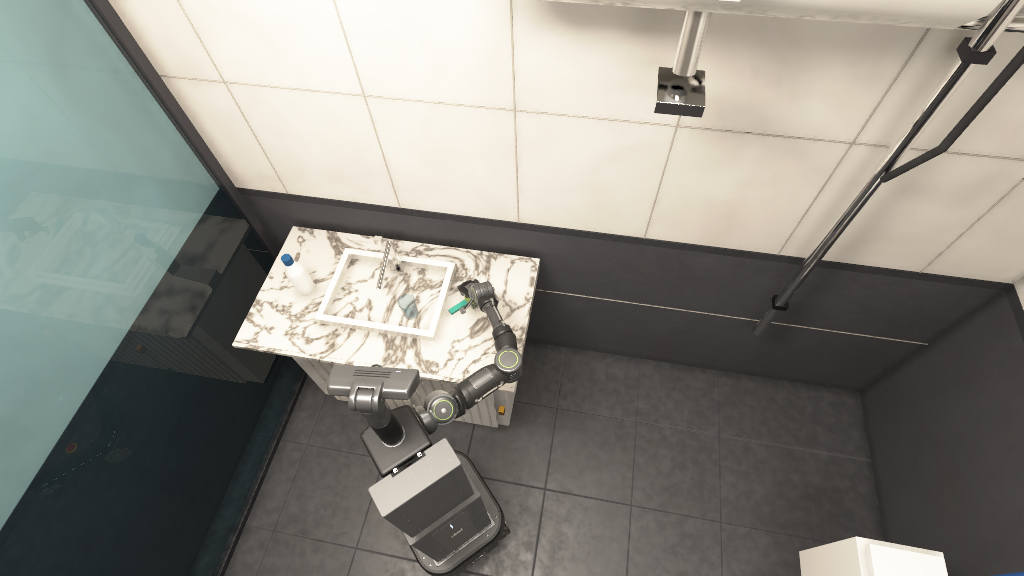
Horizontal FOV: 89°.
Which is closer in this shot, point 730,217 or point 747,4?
point 747,4

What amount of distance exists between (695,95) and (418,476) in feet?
3.666

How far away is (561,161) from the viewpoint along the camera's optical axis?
1.736m

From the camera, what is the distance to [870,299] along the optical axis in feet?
6.703

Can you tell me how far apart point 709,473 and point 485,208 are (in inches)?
64.78

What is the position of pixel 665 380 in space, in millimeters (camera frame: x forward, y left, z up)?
(2755, -801, -483)

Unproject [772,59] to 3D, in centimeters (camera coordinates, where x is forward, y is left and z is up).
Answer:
(131.7, -65.0, 57.0)

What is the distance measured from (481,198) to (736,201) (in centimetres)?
88.5

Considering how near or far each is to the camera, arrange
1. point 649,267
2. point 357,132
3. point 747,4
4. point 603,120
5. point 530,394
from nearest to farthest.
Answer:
point 747,4 → point 603,120 → point 357,132 → point 649,267 → point 530,394

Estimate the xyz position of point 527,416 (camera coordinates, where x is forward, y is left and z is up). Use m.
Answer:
(2.676, -0.079, -0.651)

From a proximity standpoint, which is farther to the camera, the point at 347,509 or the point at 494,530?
the point at 347,509

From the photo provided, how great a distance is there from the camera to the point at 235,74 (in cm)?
168.1

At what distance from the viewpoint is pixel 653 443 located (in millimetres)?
2583

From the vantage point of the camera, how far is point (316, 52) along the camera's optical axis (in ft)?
5.095

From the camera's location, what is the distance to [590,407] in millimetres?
2690

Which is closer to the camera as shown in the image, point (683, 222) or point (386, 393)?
point (386, 393)

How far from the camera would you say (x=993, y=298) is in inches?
75.02

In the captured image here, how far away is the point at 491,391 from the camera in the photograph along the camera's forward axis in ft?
5.306

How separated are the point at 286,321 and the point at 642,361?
176.8 cm

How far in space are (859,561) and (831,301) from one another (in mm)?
965

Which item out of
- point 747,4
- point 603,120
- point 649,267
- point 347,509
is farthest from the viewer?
point 347,509

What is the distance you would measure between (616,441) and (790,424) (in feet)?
2.847

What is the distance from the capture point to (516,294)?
81.88 inches
